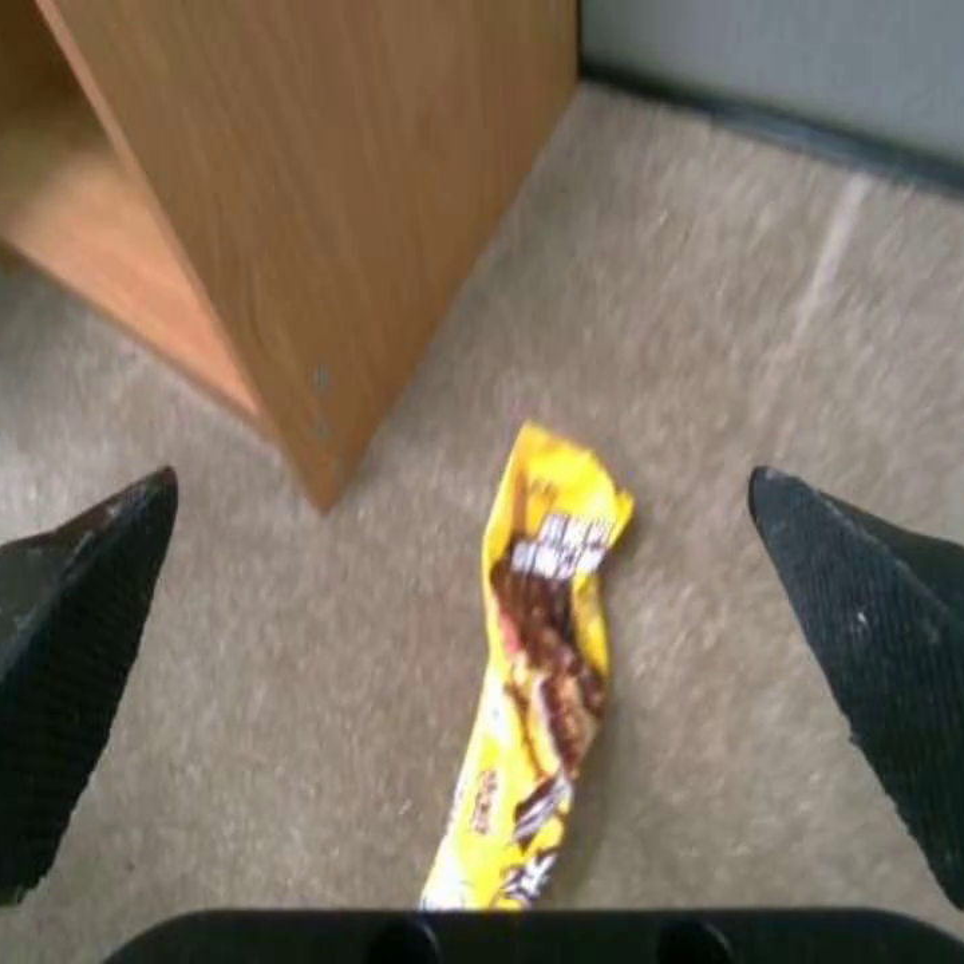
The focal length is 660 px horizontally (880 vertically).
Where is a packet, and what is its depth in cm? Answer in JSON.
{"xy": [538, 644], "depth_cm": 29.7}
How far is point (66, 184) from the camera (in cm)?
47.7
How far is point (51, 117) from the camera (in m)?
0.52
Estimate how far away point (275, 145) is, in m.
0.26
